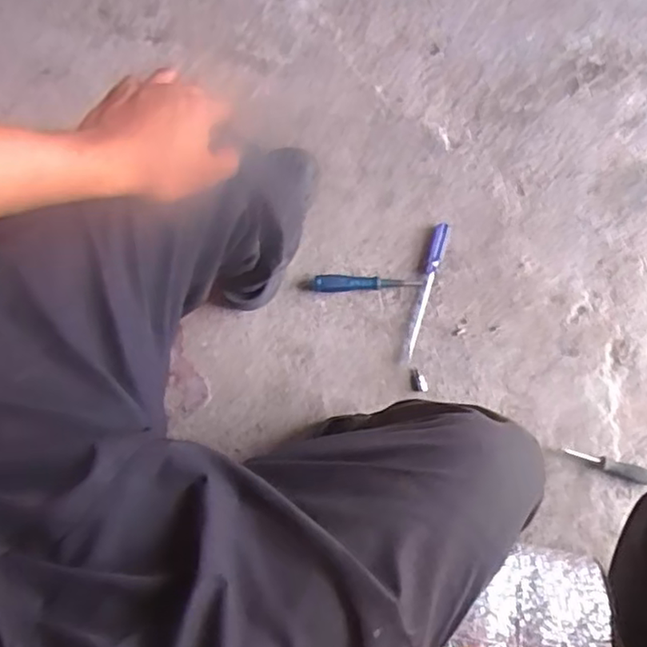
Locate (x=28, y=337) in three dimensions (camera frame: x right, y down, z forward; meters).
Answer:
(-0.207, 0.008, 0.466)

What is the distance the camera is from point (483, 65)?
3.528ft

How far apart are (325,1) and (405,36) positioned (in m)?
0.166

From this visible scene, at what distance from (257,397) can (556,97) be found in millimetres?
723

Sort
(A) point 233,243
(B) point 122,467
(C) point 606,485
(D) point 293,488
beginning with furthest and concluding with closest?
1. (C) point 606,485
2. (A) point 233,243
3. (D) point 293,488
4. (B) point 122,467

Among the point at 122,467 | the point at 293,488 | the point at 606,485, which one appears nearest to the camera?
the point at 122,467

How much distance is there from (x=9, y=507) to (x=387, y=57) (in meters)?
0.937

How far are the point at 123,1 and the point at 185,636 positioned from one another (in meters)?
1.115

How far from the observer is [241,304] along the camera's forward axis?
0.984 m

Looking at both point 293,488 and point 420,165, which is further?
point 420,165

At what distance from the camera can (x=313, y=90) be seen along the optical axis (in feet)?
3.579

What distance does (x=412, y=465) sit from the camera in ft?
1.525

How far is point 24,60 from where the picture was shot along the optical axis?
3.587ft

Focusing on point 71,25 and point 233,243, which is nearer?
point 233,243

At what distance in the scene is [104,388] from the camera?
1.570 ft

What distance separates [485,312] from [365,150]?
0.336 meters

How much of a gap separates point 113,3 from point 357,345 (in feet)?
2.492

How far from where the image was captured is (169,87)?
0.503 m

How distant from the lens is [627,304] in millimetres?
983

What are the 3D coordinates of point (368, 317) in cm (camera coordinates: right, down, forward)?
(7.3, -1.2, 101.4)

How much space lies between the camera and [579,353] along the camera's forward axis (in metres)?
0.978

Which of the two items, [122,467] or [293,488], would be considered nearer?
[122,467]

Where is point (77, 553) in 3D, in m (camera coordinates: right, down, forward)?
(-0.151, 0.141, 0.415)
